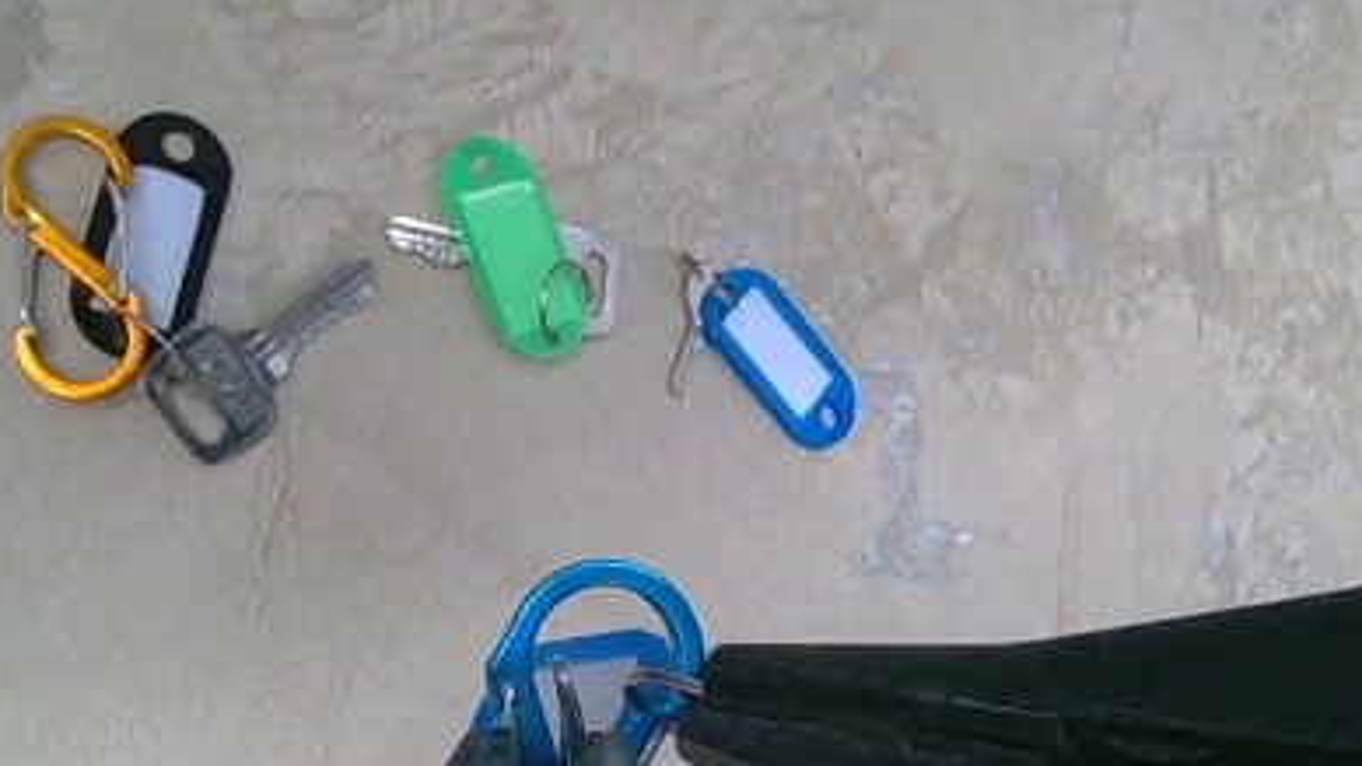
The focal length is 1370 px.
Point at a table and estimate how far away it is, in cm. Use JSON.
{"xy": [1171, 103], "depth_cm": 39.2}
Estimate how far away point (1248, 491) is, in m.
0.39
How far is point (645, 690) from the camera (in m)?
0.14
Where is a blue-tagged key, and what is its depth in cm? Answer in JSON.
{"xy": [782, 358], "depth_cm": 31.6}
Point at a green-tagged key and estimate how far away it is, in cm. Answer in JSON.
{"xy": [509, 253], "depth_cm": 28.4}
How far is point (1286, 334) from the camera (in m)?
0.41
